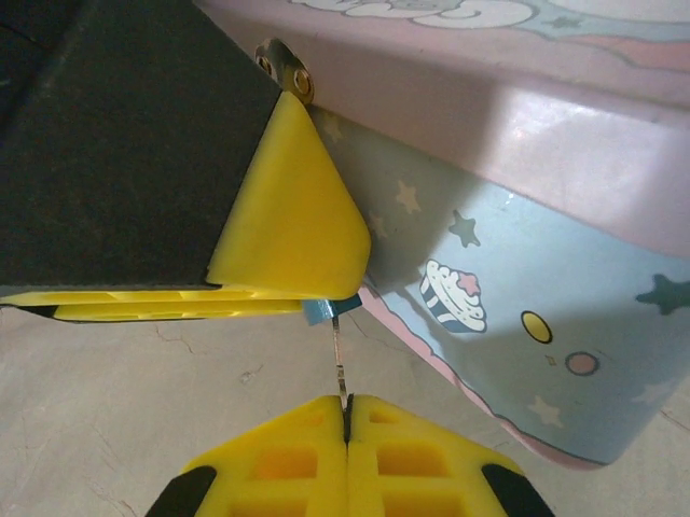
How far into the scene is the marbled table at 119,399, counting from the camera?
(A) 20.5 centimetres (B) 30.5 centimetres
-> (A) 20.5 centimetres
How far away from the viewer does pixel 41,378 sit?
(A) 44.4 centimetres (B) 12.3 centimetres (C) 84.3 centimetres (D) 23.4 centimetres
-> (D) 23.4 centimetres
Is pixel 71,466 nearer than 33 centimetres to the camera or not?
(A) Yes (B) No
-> (A) Yes
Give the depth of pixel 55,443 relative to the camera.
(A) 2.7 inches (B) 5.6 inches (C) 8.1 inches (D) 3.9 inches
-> (C) 8.1 inches
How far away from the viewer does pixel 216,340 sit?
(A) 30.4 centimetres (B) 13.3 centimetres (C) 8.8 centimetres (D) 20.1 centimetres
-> (D) 20.1 centimetres
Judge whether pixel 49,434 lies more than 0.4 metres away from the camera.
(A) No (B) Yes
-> (A) No
